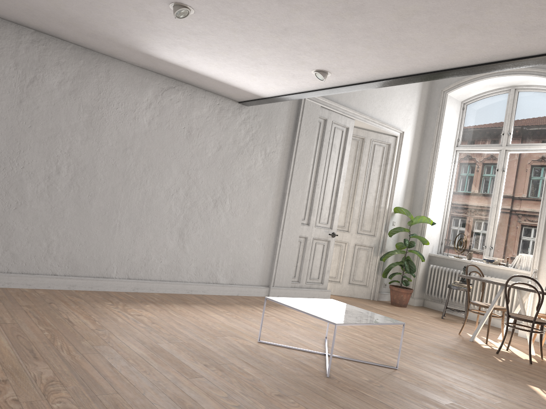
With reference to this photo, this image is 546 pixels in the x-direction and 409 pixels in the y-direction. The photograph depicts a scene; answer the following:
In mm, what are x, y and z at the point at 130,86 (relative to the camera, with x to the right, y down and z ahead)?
(-1537, -1328, 5115)

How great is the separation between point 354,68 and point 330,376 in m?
2.52

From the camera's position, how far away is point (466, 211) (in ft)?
26.9

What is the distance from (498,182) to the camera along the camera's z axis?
7.80 m

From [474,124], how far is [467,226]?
5.92 ft

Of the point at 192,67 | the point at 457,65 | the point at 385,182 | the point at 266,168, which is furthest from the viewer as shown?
the point at 385,182

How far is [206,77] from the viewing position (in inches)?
201

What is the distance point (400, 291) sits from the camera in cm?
769

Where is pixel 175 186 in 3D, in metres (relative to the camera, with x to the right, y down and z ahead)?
(-1.15, -0.26, 5.54)

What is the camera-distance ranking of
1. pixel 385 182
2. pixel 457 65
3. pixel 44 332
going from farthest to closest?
pixel 385 182 > pixel 457 65 > pixel 44 332

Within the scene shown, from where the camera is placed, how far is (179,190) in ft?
18.3

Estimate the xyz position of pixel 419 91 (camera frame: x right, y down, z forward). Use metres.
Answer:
(2.59, -2.07, 8.34)

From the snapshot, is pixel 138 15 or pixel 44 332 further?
pixel 138 15

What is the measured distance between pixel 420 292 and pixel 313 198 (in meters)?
2.84

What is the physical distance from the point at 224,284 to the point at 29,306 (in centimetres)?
256

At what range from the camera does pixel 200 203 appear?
578cm

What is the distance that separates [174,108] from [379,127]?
3668 millimetres

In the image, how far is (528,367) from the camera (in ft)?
16.0

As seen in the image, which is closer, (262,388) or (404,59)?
(262,388)

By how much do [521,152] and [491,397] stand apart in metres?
5.19

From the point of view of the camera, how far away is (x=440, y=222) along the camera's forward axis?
8.44 meters

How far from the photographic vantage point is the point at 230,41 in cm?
391

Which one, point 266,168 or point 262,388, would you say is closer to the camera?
point 262,388
